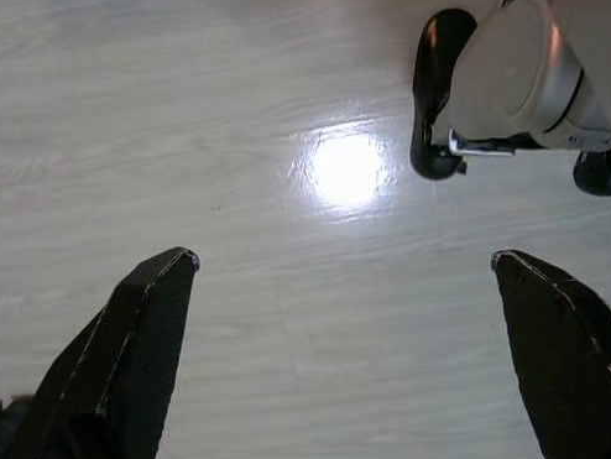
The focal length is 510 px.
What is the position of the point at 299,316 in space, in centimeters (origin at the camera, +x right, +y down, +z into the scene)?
(-0.8, 11.3, 66.3)

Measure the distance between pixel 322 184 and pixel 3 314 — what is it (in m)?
0.470

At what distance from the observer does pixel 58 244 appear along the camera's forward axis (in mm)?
640

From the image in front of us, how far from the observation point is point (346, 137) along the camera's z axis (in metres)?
0.582

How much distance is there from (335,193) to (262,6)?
22.5 cm

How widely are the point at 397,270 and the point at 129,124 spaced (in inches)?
14.49

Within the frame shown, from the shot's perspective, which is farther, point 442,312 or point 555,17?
point 442,312

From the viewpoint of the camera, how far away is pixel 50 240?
638 mm

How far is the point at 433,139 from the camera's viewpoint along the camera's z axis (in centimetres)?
54.2

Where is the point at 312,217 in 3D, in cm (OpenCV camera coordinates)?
(0.8, -1.6, 62.3)

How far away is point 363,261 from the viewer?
633mm

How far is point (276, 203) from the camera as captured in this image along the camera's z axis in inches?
24.13

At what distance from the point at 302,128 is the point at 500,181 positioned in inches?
9.36

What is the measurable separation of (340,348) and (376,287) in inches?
3.96

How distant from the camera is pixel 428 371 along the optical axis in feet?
2.236

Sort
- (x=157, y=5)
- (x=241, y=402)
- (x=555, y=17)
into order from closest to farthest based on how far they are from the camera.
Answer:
(x=555, y=17), (x=157, y=5), (x=241, y=402)

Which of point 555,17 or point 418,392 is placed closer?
point 555,17

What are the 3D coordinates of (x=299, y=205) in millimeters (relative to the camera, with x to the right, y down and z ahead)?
(-7, -29, 617)

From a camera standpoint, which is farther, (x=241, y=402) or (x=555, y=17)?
(x=241, y=402)

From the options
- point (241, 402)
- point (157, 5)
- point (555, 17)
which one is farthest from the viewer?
point (241, 402)

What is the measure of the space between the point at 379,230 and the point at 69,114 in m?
0.389

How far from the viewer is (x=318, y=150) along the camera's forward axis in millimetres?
589

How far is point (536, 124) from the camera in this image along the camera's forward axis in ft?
0.744
